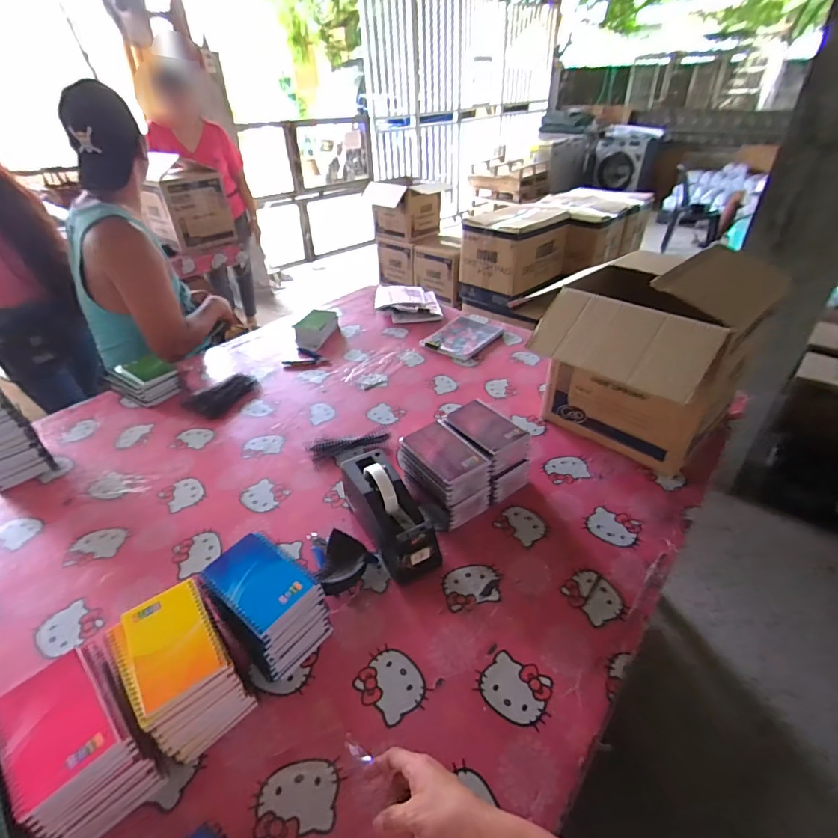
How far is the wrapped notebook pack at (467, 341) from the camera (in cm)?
131.6
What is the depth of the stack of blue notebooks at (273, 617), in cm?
59.8
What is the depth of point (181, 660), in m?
0.478
